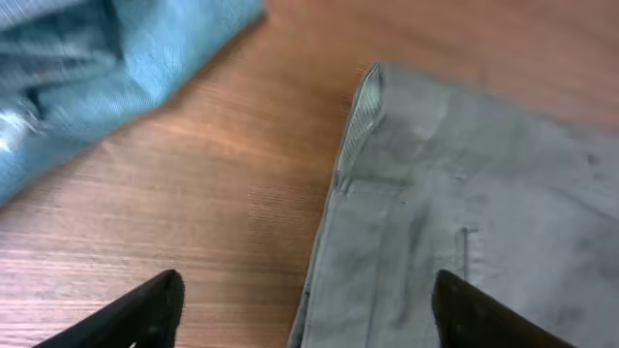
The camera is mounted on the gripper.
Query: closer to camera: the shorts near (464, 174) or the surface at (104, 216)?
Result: the surface at (104, 216)
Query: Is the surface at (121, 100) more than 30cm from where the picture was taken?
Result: no
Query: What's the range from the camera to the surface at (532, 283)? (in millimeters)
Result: 264mm
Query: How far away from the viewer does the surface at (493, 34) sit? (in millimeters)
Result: 218mm
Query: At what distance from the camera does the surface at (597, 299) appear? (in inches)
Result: 11.4in
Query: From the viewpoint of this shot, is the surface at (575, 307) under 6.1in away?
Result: no
